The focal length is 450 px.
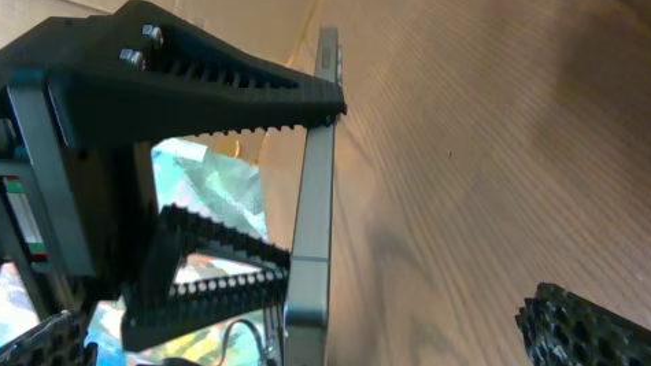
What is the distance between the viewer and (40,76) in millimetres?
93

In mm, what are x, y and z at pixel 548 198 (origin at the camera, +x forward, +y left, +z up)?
(233, -112, -7)

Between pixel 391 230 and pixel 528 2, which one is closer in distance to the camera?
pixel 528 2

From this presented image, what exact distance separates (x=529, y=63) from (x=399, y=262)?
0.163 metres

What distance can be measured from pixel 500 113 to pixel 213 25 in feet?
1.868

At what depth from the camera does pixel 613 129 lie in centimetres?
21.0

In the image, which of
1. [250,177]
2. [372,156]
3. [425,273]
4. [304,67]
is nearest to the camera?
[425,273]

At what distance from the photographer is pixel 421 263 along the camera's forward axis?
0.317 meters

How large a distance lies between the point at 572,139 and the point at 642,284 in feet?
0.248

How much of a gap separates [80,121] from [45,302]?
0.073 meters

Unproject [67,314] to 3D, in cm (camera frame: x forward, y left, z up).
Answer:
(8.7, 5.2, -2.7)

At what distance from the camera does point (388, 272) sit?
0.353m

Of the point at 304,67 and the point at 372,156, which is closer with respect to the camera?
the point at 372,156

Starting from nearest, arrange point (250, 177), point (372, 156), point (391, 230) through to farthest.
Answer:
1. point (391, 230)
2. point (372, 156)
3. point (250, 177)

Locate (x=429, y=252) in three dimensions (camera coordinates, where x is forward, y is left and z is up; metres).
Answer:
(0.311, -0.070, -0.048)

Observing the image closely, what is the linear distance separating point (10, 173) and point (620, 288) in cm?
22.2

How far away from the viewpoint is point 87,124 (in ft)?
0.331

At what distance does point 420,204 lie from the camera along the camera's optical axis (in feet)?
1.097

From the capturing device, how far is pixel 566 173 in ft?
0.746

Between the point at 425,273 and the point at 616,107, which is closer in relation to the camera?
the point at 616,107

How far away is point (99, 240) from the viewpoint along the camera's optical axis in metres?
0.132

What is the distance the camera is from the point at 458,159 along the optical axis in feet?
1.004

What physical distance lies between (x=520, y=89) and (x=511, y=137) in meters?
0.029
